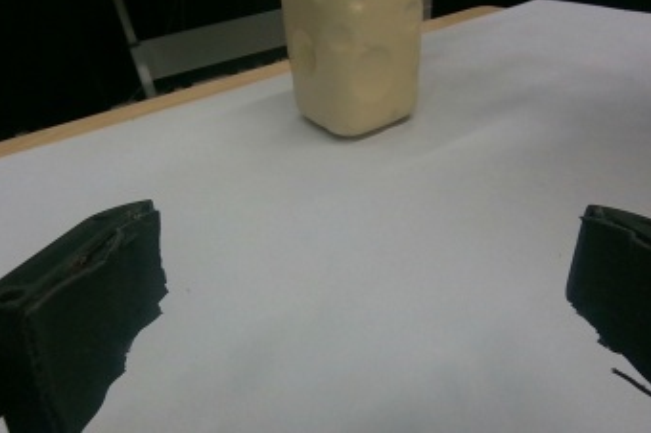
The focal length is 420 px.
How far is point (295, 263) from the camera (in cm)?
22.2
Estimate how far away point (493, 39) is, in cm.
48.9
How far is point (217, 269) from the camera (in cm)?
22.3
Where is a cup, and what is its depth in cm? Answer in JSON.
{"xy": [351, 18], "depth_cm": 26.5}
